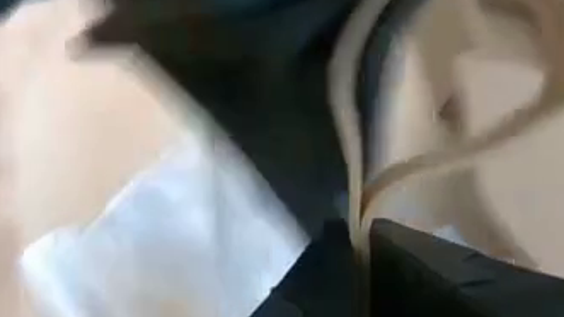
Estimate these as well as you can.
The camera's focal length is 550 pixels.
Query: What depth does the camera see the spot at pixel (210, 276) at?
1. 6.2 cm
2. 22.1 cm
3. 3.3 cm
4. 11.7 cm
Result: 2. 22.1 cm
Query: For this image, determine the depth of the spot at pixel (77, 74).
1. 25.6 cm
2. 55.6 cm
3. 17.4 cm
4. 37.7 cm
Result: 1. 25.6 cm
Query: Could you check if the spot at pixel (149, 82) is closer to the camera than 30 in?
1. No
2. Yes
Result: 2. Yes
